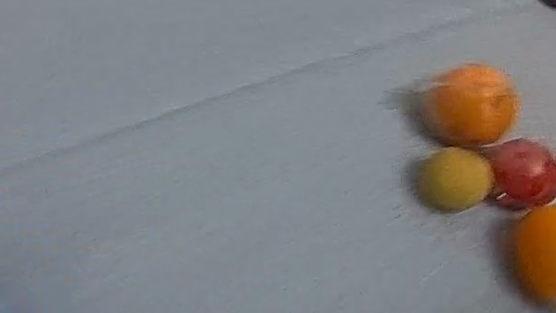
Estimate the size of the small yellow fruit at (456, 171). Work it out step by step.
True size ≈ 2.6 cm
Edges: (448, 211), (461, 149)
Size in the image = √((461 − 448)² + (211 − 149)²) = 63 px
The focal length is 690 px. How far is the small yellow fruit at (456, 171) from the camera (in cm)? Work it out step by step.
Depth = focal length × true size / size in the image = 690 × 2.6 / 63 = 28.5 cm
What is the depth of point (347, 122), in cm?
29.3
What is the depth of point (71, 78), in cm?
29.9
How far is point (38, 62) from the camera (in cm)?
30.2
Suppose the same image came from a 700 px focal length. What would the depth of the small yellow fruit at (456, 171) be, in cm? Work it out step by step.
Depth = focal length × true size / size in the image = 700 × 2.6 / 63 = 28.9 cm
